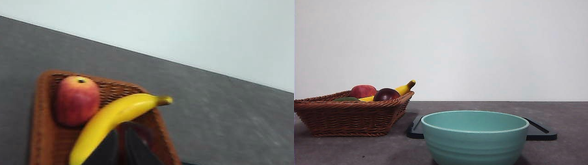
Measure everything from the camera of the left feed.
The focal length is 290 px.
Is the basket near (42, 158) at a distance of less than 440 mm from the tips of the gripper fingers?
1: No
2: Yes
2
